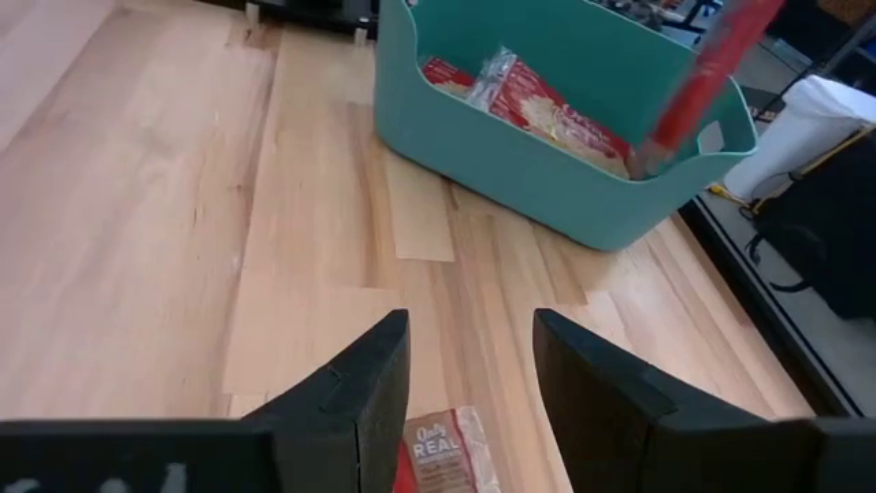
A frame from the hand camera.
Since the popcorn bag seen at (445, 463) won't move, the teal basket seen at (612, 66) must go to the left in the image to meet it.
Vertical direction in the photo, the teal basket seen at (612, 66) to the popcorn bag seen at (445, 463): down.
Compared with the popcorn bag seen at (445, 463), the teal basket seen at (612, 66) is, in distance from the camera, farther.
